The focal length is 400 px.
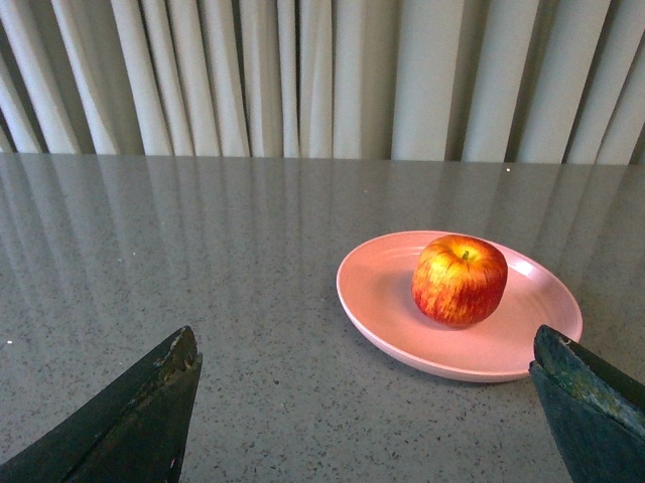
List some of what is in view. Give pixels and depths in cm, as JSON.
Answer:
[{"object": "plate", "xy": [383, 303], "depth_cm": 35.2}, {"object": "apple", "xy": [461, 279], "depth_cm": 29.1}]

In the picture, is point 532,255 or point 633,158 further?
point 633,158

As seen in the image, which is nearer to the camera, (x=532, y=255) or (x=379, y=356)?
(x=379, y=356)

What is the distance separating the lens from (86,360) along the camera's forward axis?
29.4cm

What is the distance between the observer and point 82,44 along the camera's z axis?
24.70 inches

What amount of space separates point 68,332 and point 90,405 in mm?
301

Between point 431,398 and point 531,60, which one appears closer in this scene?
point 431,398

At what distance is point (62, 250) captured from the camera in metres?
0.435

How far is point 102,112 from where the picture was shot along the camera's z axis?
690mm

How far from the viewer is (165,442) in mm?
82

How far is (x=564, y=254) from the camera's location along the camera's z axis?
0.448 metres

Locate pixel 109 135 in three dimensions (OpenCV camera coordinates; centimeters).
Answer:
(-38.0, -20.0, 71.2)

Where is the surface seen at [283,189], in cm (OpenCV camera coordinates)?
(-5.7, -8.6, 59.9)

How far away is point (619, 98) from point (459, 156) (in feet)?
0.880

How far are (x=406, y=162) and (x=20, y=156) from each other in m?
0.702

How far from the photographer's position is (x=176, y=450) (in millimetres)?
87

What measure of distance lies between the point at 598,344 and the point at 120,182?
2.090 ft

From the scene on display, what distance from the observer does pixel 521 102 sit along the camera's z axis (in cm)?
69.3
